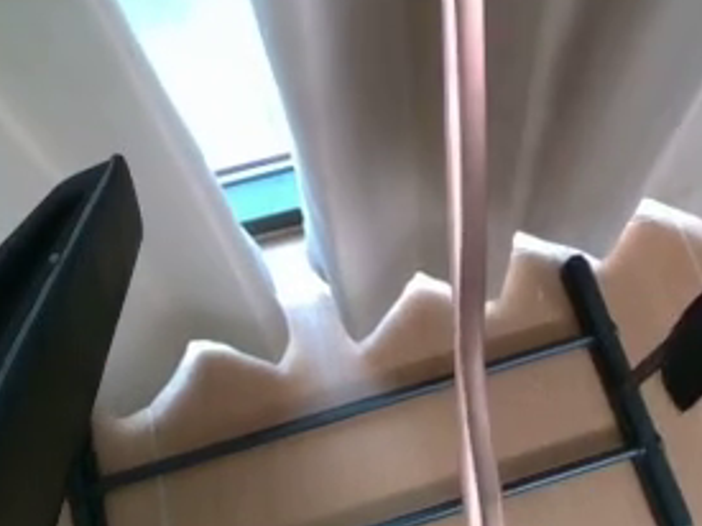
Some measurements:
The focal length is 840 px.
Tell me the distance from the camera to pixel <179, 463>. I need it in millimetres.
Answer: 1175
Let me know the depth of pixel <545, 266>. I need it in millimetres.
Answer: 1254
If I'm looking through this camera, how far away is pixel <154, 376> (millimetres)?
Answer: 1168
Pixel <634, 522> is how far from the camera (millimetres)?
Answer: 1116
